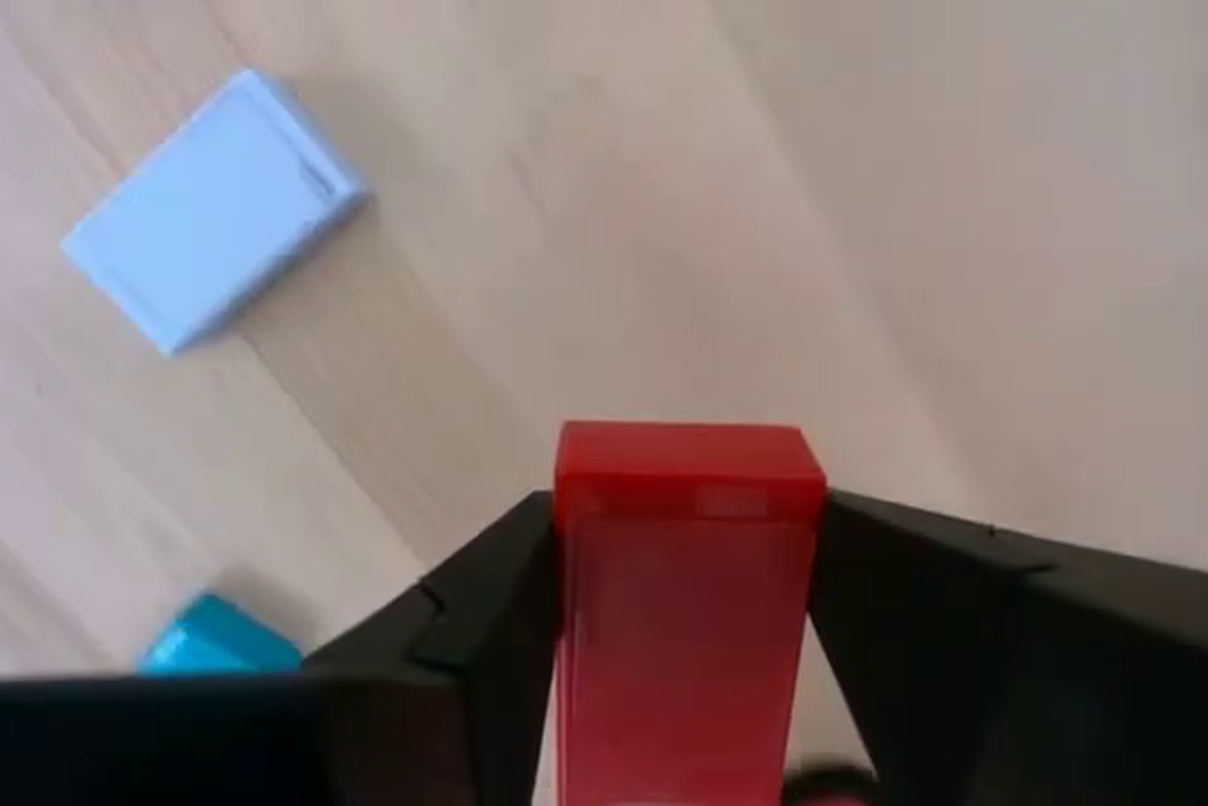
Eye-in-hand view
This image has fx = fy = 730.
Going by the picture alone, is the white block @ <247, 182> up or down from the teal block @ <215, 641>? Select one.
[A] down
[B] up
[B]
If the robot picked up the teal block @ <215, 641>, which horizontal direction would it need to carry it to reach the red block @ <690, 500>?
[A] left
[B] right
[B]
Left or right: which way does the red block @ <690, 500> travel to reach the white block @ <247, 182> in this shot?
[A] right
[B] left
[B]
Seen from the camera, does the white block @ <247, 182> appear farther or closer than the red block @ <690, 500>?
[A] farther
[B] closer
[A]
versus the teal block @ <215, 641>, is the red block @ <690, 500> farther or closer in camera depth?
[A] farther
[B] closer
[B]
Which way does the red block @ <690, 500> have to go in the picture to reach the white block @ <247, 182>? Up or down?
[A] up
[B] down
[A]
